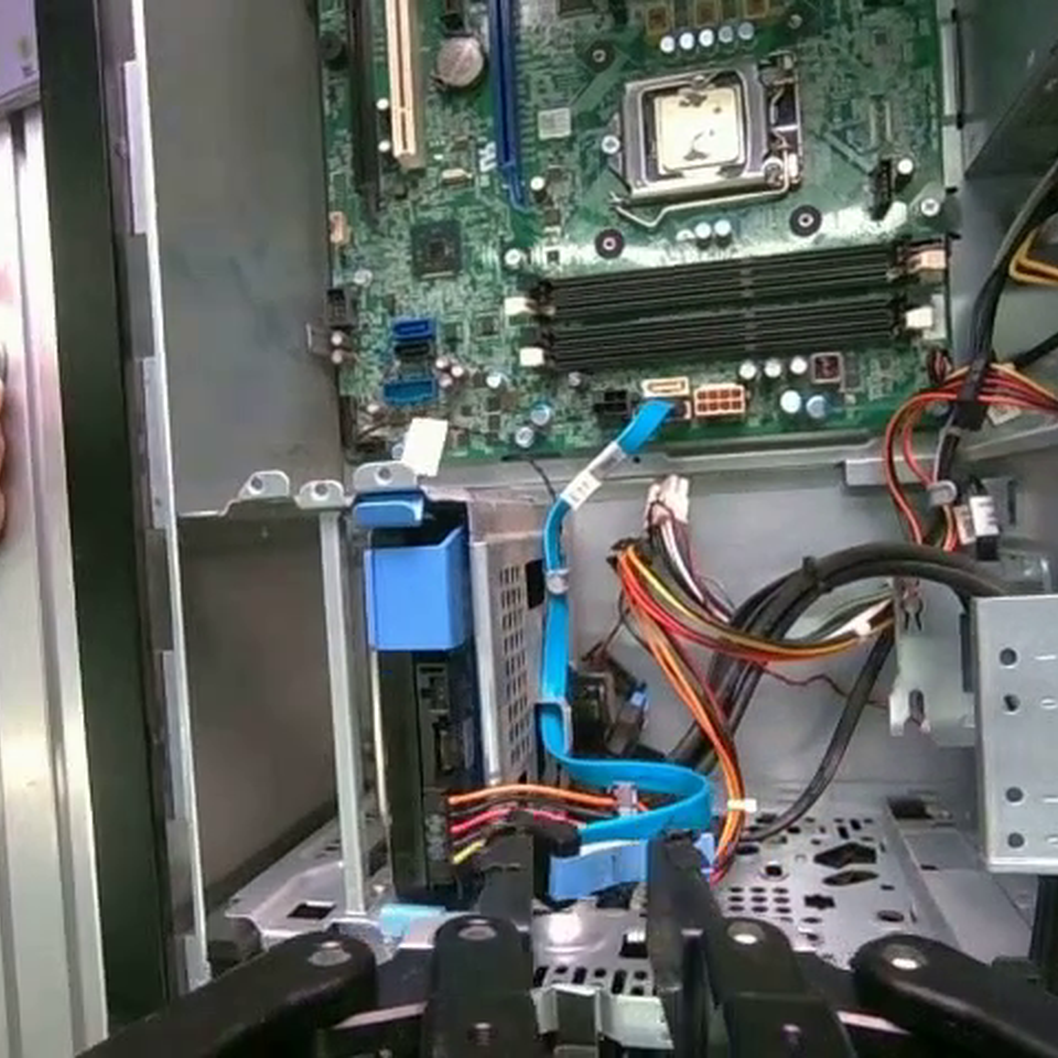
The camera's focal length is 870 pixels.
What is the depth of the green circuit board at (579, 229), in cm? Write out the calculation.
Actual span ≈ 24.7 cm
Edges: (331, 229), (946, 229)
Span in the image = 946 − 331 = 615 px
Distance = focal length × actual span ÷ span in the image = 870 × 24.7 ÷ 615 = 34.9 cm
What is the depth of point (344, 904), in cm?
25.1
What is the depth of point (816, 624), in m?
0.34
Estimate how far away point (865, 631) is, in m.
0.29
